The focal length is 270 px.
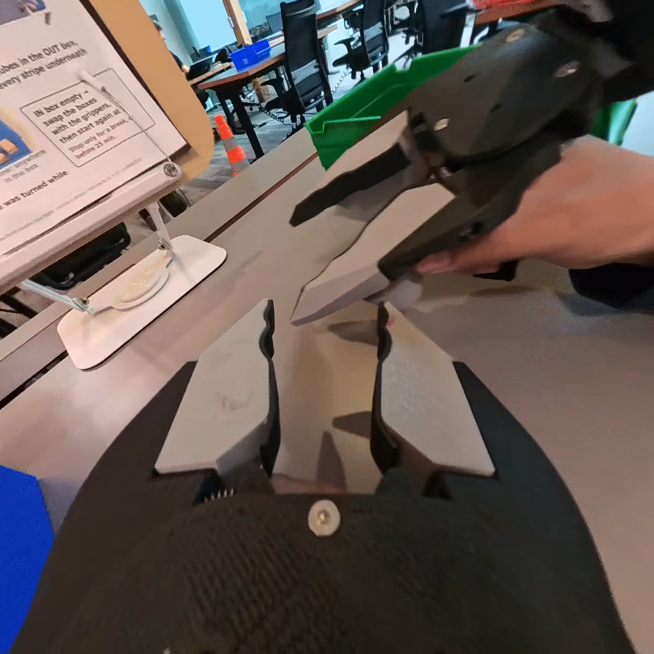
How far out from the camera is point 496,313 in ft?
0.705

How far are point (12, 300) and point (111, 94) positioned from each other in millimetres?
2389

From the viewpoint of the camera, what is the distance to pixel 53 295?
12.14 inches

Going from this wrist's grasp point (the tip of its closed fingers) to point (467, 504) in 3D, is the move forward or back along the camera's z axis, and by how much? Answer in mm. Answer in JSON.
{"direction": "back", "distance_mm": 97}

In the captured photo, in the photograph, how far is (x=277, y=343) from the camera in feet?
0.848

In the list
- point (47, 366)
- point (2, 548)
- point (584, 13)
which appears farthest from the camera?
point (47, 366)

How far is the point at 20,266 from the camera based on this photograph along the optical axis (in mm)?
219

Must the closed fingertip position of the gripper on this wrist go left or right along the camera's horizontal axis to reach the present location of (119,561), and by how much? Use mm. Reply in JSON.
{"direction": "left", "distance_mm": 35}

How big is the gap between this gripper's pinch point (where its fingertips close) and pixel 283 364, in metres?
0.107

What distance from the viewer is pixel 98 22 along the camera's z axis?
232 millimetres

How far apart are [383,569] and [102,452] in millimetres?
287

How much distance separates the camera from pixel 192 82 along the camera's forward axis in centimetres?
308.1

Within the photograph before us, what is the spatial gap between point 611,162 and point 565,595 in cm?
16.2

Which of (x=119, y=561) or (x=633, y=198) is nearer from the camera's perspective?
(x=119, y=561)

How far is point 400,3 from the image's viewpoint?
3922mm

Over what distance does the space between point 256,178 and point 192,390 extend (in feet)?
1.918

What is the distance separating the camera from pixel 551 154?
0.096 metres

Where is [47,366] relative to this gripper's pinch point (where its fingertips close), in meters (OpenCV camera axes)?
(-0.351, 0.064, 0.192)

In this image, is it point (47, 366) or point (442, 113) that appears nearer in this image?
point (442, 113)

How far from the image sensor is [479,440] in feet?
0.222

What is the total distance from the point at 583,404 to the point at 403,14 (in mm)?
6330

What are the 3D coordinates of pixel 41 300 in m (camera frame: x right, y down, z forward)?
(-2.410, -0.226, 2.315)

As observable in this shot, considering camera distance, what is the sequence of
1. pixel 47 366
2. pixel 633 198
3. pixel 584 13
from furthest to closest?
pixel 47 366 > pixel 633 198 > pixel 584 13

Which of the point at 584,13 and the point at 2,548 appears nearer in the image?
the point at 584,13

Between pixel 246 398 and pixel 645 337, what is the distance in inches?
9.68

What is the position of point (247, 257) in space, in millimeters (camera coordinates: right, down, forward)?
(-108, -95, 372)

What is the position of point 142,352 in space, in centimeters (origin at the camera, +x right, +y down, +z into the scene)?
(-20.6, 2.8, 30.6)
